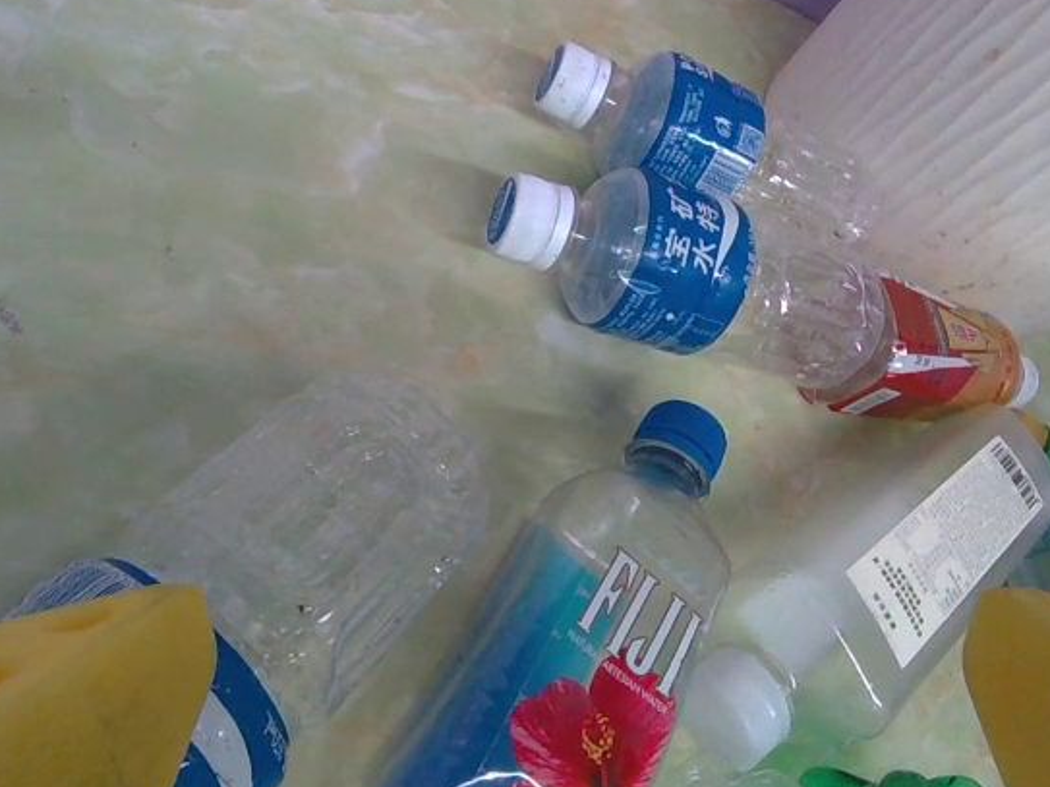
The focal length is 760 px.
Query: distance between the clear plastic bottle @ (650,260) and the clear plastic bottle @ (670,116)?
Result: Between the clear plastic bottle @ (650,260) and the clear plastic bottle @ (670,116), the distance is 3.0 inches.
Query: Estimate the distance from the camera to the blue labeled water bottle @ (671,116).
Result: In this image, the depth of the blue labeled water bottle @ (671,116) is roughly 11.8 inches.
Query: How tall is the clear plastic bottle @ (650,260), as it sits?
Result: In this pose, the height of the clear plastic bottle @ (650,260) is 2.5 inches.
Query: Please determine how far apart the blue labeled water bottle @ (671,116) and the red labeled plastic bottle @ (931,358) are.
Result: The real-world distance between the blue labeled water bottle @ (671,116) and the red labeled plastic bottle @ (931,358) is approximately 5.8 inches.
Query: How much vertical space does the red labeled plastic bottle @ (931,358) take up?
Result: The red labeled plastic bottle @ (931,358) rises 2.3 inches from the floor.
